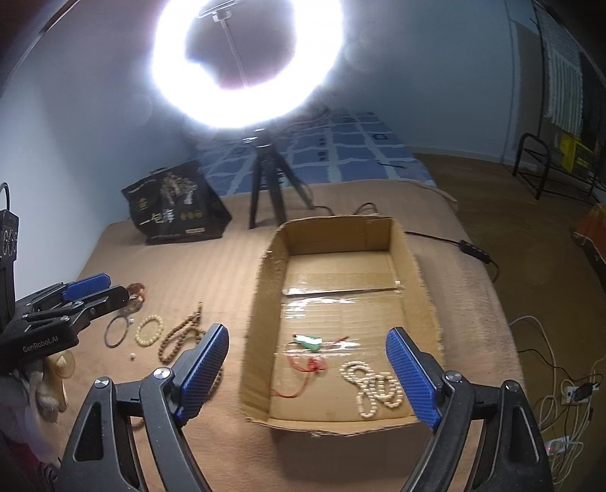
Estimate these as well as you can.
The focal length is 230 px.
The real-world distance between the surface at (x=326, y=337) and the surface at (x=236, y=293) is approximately 15.2cm.
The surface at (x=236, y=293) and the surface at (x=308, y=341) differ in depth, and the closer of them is the surface at (x=308, y=341).
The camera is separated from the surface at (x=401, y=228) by 28.6cm.
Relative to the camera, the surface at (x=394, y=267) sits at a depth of 31.4cm.
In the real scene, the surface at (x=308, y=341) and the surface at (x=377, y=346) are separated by 8.0cm, point to point.
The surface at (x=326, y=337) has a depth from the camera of 26.3cm.
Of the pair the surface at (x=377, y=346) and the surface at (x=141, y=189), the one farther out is the surface at (x=141, y=189).
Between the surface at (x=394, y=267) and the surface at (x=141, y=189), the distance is 51.3cm.
